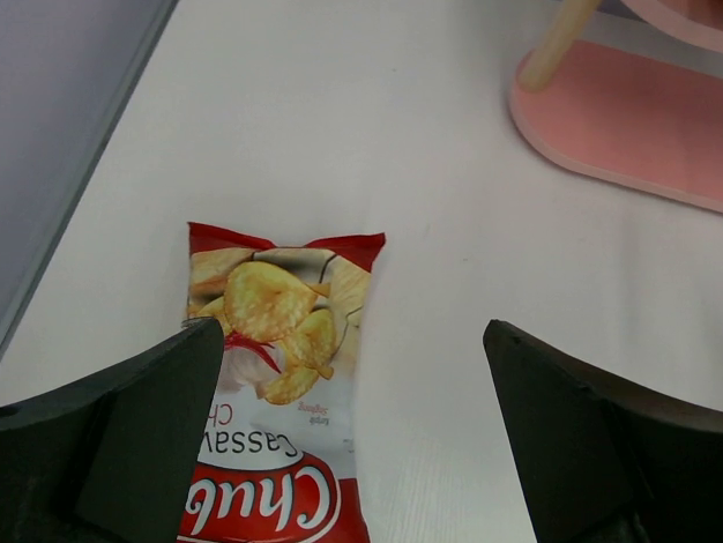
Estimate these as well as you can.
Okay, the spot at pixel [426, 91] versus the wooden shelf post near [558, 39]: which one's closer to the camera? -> The wooden shelf post near [558, 39], by the look of it.
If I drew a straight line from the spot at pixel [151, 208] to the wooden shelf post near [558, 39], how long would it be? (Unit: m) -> Somewhere around 0.426 m.
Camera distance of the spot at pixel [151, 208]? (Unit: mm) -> Its depth is about 432 mm.
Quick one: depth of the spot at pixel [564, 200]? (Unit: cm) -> Looks like 48.4 cm.
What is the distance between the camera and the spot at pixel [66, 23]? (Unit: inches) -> The camera is 16.4 in from the spot at pixel [66, 23].
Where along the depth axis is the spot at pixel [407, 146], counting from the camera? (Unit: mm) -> Depth: 487 mm.
